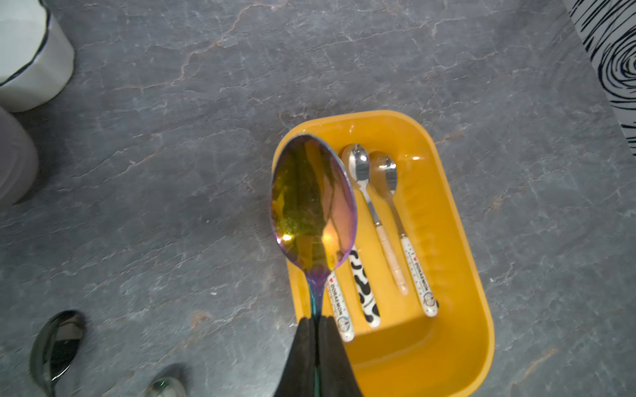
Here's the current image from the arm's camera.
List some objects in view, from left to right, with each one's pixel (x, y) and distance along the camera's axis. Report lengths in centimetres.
1. small spoon with patterned handle: [342, 316]; 22.9 cm
2. silver spoon: [355, 159]; 25.6 cm
3. small spoon with patterned handle: [368, 304]; 23.1 cm
4. silver spoon: [384, 174]; 26.0 cm
5. yellow plastic tray: [411, 353]; 23.2 cm

